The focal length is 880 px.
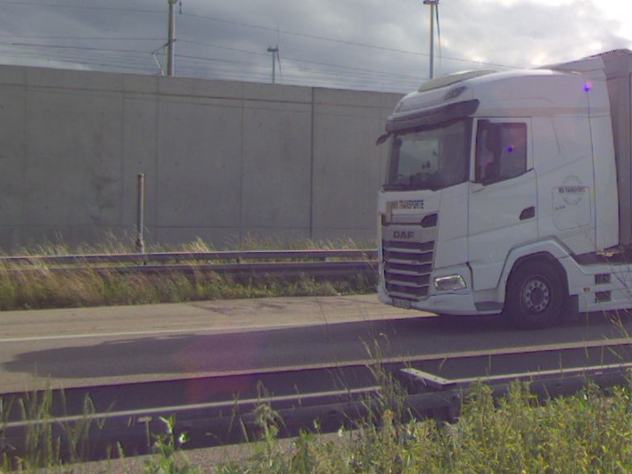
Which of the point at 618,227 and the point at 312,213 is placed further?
the point at 312,213

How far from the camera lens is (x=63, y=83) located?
23.6m

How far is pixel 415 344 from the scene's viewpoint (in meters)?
10.5

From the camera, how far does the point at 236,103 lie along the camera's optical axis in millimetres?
25451

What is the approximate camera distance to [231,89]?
83.2 feet

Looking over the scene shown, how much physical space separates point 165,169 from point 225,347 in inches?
583

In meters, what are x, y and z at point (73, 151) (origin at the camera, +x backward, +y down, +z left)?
(-23.73, -2.18, 6.21)

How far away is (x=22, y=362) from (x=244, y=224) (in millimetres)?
16157

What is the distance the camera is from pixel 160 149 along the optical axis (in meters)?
24.6

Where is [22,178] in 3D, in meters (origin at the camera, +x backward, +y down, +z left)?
(-23.30, -1.44, 7.34)

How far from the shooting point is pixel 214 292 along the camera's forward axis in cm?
1868

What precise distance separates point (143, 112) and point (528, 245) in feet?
47.7

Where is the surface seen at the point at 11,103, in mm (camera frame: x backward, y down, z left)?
(-23140, -3249, 7577)

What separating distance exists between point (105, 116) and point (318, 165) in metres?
6.21

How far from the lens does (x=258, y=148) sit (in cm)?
2572

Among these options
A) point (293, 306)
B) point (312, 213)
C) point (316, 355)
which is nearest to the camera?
point (316, 355)

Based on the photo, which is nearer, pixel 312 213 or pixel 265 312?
pixel 265 312

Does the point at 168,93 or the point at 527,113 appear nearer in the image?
the point at 527,113

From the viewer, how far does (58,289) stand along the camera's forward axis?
1760 cm

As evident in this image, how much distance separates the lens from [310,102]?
26300 mm

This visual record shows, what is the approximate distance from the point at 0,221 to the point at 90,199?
7.27 feet

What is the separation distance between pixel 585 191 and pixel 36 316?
8644 millimetres

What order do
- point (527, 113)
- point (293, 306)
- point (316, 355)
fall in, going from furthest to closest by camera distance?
point (293, 306), point (527, 113), point (316, 355)
